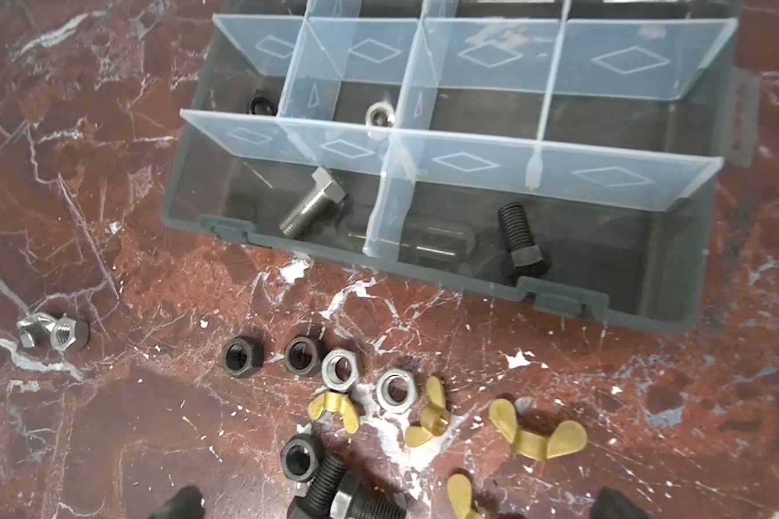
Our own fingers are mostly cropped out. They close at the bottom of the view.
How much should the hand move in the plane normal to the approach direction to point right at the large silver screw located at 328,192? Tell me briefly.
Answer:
Move the gripper 38 millimeters left and 25 millimeters up.
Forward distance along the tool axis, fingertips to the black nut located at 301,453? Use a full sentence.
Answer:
Along the tool axis, the black nut located at 301,453 sits beyond the tool tip by 115 millimeters.
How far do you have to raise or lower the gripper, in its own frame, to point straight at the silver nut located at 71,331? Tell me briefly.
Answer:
The gripper should go 79 millimeters down.
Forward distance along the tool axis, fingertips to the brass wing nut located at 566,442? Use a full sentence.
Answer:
Along the tool axis, the brass wing nut located at 566,442 sits beyond the tool tip by 81 millimeters.
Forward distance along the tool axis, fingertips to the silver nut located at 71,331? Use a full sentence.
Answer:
Along the tool axis, the silver nut located at 71,331 sits beyond the tool tip by 198 millimeters.
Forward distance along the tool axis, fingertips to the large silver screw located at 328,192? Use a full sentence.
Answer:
Along the tool axis, the large silver screw located at 328,192 sits beyond the tool tip by 188 millimeters.
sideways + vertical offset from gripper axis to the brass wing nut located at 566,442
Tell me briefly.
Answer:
It's 90 millimeters right and 68 millimeters down.
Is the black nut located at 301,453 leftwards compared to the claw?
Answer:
yep
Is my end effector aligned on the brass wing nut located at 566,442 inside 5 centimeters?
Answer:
nope
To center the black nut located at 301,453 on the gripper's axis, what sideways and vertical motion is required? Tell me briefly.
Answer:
You'd move 55 millimeters left and 114 millimeters down.
